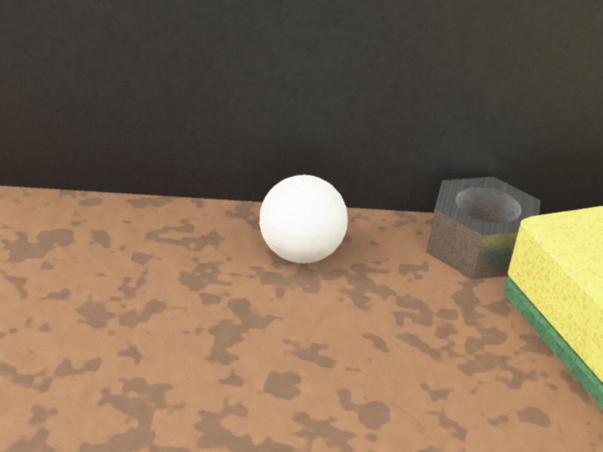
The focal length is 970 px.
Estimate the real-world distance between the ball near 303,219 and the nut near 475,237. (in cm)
5.4 cm
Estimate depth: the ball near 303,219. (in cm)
28.5 cm
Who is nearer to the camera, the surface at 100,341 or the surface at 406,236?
the surface at 100,341
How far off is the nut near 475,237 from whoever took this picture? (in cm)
29.6 cm
